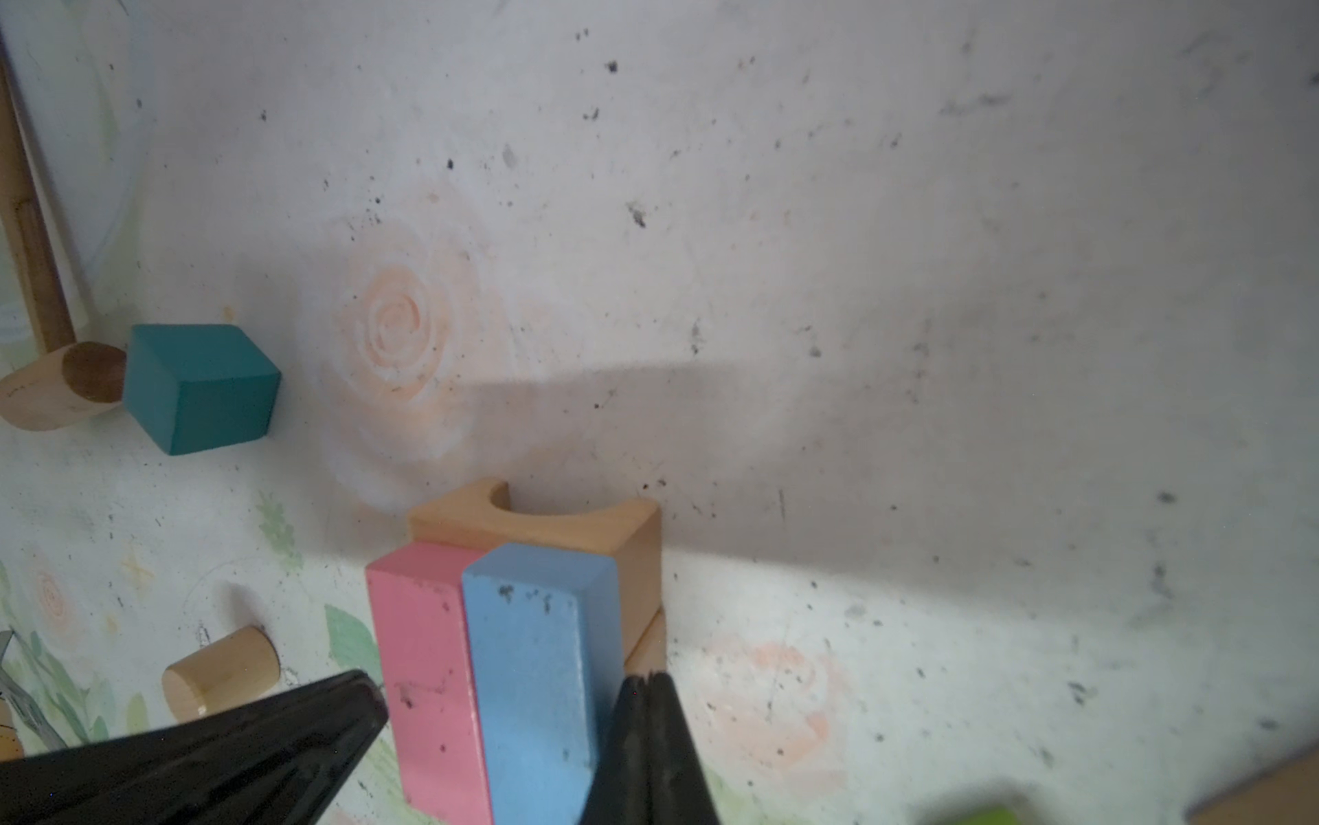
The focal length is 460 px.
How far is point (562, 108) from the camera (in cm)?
11.2
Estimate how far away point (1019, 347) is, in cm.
8.8
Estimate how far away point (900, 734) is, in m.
0.111
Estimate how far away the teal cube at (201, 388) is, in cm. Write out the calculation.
Actual span ≈ 4.2 cm
Edge pixels: (201, 324), (201, 449)
Apparent span = 449 − 324 = 125 px
Depth = focal length × actual span ÷ apparent span = 460 × 4.2 ÷ 125 = 15.5 cm
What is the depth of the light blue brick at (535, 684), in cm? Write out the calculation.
Actual span ≈ 3.0 cm
Edge pixels: (476, 688), (622, 679)
Apparent span = √((622 − 476)² + (688 − 679)²) = 146 px
Depth = focal length × actual span ÷ apparent span = 460 × 3.0 ÷ 146 = 9.5 cm
